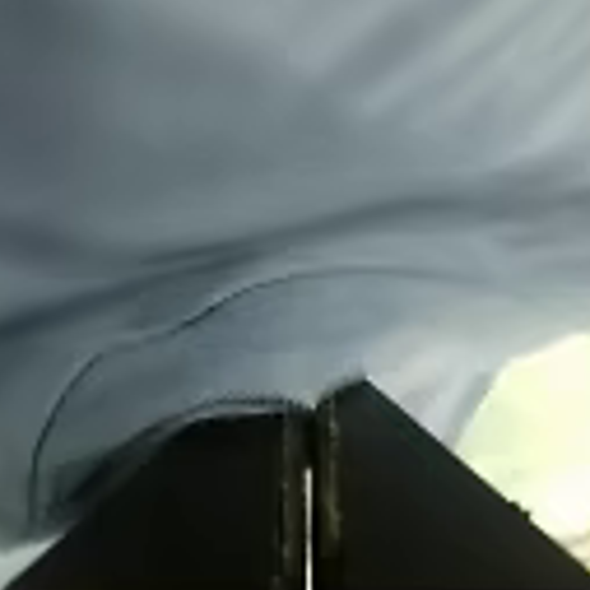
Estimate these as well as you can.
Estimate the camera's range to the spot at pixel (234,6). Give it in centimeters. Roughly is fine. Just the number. 19
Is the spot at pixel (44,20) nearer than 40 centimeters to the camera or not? Yes.
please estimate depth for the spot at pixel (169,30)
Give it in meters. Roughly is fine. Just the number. 0.18
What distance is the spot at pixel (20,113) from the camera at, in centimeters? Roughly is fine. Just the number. 17
